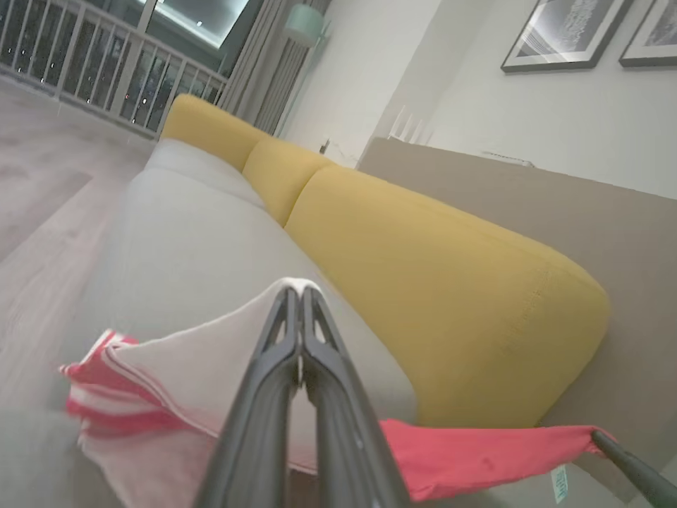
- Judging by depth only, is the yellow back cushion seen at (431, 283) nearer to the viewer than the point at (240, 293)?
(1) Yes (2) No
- 2
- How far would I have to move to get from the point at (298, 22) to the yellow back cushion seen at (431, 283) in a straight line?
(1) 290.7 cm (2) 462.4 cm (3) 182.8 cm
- 1
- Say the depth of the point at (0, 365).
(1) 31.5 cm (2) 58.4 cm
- 2
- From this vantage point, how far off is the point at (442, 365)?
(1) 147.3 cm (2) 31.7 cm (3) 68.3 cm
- 3
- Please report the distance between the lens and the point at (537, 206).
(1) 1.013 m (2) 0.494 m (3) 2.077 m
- 1
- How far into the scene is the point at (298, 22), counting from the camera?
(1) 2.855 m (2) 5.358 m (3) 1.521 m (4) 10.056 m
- 1
